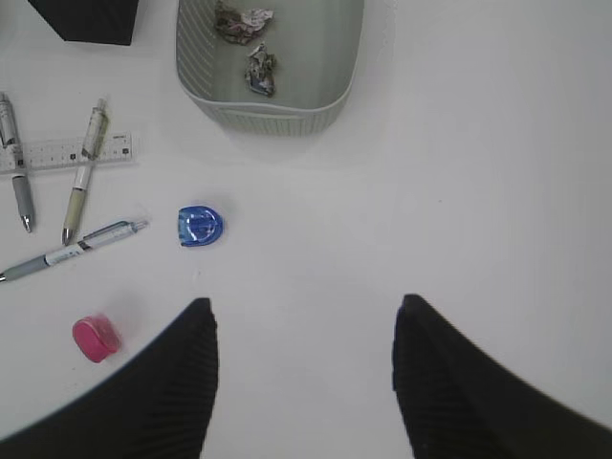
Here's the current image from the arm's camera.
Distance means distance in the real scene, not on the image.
From point <246, 360>, how far is point <152, 146>? Reply in plain English. -> Close to 228 mm.
If I'm looking through this camera, how far away is point <158, 196>? Reply in plain English. -> Approximately 460 mm.
Distance from point <231, 272> to point <98, 252>? Reply in plain English. -> approx 129 mm
How far apart, point to point, are point <309, 356> and point <253, 367>? Reply in plain English. -> Approximately 51 mm.
how far away is point <253, 367> from the camera in this shot
Reply in plain English. -> 426 mm.
is point <152, 146> further away than 740 mm from cam -> Nope.
Estimate depth: point <309, 356>. Reply in plain English. -> Looks like 428 mm.
What's the z-distance of point <231, 272> from the camera? Reply in plain English. -> 445 mm.
